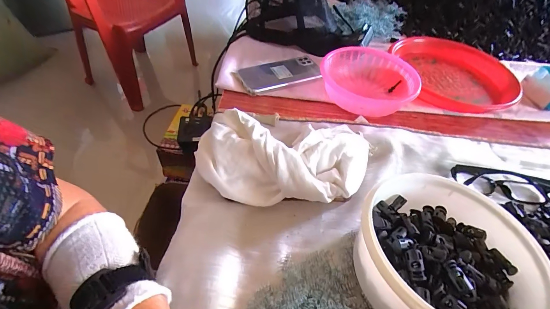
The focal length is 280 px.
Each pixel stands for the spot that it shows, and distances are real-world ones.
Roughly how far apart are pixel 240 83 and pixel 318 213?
310 millimetres

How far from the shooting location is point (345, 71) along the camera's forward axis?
1.949 feet

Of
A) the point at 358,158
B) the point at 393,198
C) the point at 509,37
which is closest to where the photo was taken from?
the point at 393,198

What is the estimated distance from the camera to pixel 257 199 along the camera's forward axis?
33.2cm

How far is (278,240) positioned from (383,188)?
134 millimetres

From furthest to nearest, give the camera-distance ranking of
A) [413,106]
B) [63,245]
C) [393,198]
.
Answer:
[413,106] > [393,198] > [63,245]

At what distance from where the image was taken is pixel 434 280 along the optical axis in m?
0.241

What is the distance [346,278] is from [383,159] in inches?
7.45

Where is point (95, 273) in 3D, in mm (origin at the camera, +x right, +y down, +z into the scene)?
(-135, 89, 208)

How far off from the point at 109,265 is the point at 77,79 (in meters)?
1.190

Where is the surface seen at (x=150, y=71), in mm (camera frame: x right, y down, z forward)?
(-443, -297, 999)

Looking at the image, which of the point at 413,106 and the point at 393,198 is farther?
the point at 413,106

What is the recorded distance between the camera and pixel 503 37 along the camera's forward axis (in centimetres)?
69.8

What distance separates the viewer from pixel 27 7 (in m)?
1.007

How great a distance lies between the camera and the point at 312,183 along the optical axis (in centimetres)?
30.8

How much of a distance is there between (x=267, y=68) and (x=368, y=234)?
47.0cm

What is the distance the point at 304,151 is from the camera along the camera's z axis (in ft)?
1.106

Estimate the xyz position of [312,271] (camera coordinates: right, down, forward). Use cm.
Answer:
(4.0, 12.4, 29.0)

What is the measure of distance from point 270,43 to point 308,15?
22.0 cm

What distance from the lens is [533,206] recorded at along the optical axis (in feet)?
1.209

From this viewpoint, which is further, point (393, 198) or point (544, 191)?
point (544, 191)

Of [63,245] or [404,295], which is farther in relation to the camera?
[63,245]

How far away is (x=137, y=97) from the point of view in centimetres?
89.5
